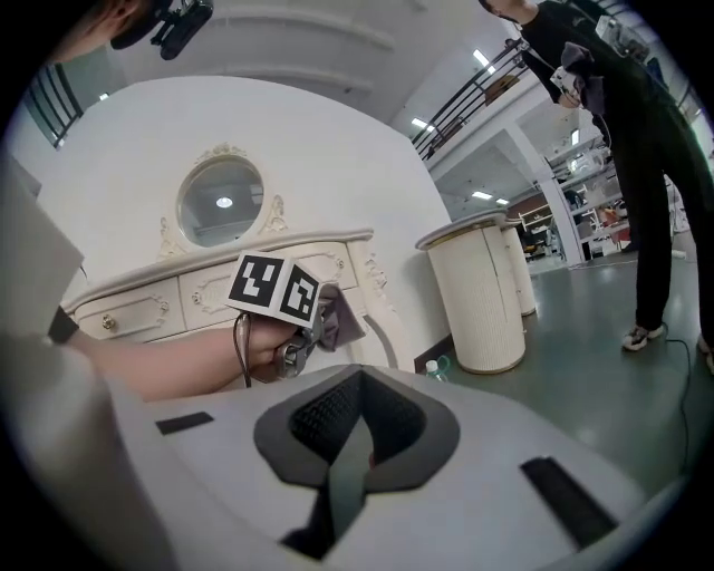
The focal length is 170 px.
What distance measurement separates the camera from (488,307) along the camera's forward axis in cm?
64.9

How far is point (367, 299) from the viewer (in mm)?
419

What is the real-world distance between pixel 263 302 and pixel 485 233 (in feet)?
2.73

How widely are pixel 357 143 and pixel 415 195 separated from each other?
621mm

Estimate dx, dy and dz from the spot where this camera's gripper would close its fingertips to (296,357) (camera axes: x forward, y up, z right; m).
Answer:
(0.101, -0.045, -0.080)

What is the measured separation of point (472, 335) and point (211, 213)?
4.609ft

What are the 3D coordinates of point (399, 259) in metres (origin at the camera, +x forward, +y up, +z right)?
(1.032, 0.157, 0.242)

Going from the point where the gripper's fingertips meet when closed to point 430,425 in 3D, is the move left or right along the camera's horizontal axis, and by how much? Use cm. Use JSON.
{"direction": "right", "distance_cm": 3.1}

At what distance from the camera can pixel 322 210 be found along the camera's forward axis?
0.85 metres

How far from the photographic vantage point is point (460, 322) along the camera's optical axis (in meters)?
0.77

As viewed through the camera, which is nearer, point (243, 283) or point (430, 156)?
point (243, 283)

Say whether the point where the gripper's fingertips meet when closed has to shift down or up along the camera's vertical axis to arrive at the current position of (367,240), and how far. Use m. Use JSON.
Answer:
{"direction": "up", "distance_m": 0.175}

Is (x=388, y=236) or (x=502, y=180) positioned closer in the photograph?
(x=388, y=236)

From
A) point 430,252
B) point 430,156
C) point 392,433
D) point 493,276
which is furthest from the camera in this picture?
point 430,156

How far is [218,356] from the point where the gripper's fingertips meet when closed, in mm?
149

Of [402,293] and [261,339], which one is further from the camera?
[402,293]

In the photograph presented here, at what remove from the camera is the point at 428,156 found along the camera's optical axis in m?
3.06

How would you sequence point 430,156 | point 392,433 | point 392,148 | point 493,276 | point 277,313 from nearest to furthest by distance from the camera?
point 392,433, point 277,313, point 493,276, point 392,148, point 430,156

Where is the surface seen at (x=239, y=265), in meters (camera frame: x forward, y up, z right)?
(0.155, 0.019, -0.128)

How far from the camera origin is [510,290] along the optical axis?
620mm

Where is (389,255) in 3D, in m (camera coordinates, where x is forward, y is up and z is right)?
(0.998, 0.171, 0.173)

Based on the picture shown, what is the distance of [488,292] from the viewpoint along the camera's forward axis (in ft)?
2.11

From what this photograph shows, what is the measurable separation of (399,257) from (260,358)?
966 millimetres

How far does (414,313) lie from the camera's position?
1010 mm

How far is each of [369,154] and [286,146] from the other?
2.047ft

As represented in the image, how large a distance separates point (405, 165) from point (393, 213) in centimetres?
63.2

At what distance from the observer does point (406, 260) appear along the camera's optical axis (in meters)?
1.05
